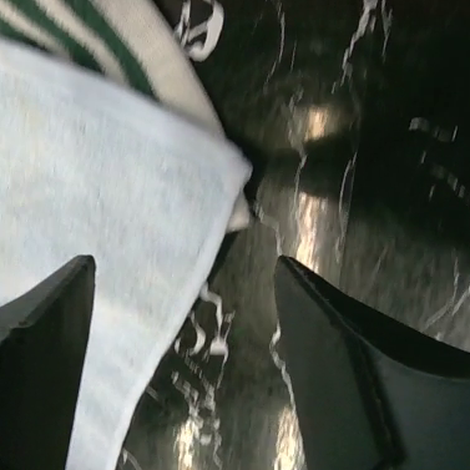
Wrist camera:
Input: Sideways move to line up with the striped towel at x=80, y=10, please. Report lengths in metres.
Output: left by 0.040 m
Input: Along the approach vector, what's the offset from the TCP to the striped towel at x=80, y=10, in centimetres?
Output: approximately 9.5 cm
